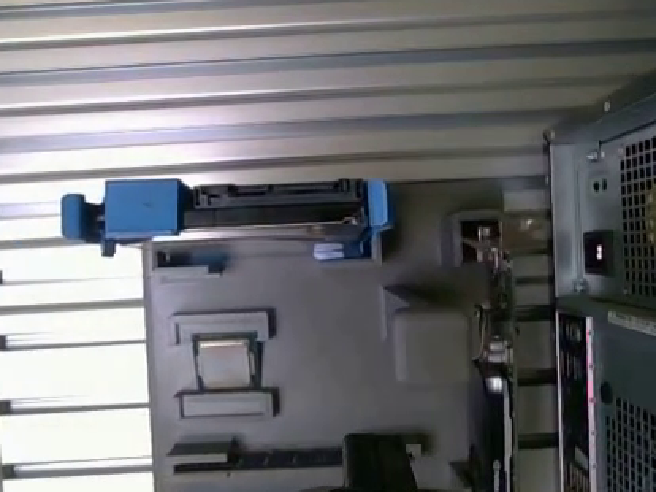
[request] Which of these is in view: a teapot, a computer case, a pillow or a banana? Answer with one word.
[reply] Computer
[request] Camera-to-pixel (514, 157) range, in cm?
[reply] 38.1
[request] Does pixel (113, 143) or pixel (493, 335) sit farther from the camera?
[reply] pixel (113, 143)
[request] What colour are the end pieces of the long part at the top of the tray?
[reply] The end pieces are blue.
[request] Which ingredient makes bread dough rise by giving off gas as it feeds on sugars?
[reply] Yeast
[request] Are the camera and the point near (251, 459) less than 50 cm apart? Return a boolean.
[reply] true
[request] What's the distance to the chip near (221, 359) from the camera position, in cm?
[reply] 36.4
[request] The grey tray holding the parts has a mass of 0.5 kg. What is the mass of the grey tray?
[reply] The grey tray has a mass of 0.5 kg.
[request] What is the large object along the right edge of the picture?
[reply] It is a metal computer case with mesh vents.
